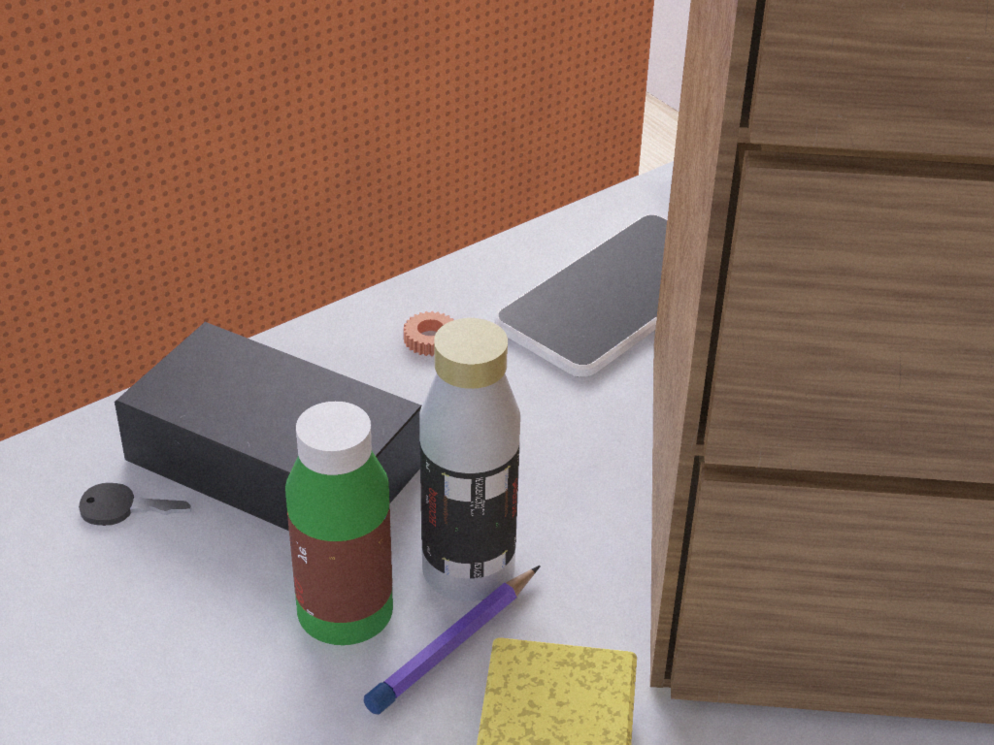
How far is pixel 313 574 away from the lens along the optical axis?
2.180ft

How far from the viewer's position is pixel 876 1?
45.3 cm

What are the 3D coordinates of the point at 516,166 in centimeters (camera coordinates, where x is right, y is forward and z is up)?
(1.8, 145.0, 19.0)

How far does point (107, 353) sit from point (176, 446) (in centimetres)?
55.1

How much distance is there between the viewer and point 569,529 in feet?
2.450

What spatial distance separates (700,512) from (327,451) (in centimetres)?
14.9

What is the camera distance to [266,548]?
73.4cm

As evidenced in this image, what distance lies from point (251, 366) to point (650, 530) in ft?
0.688

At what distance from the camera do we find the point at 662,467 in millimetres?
694

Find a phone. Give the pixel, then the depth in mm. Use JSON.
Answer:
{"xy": [593, 302], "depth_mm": 869}

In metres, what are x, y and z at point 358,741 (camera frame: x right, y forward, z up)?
(-0.057, 0.651, -0.153)

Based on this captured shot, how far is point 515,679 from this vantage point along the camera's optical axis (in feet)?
2.059

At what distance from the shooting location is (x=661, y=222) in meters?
0.929

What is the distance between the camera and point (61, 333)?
123.2 cm

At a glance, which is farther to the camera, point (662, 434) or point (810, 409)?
point (662, 434)

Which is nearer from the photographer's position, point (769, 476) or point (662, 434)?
point (769, 476)

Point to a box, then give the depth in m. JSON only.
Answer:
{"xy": [248, 420], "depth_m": 0.742}

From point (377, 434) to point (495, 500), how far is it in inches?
3.43
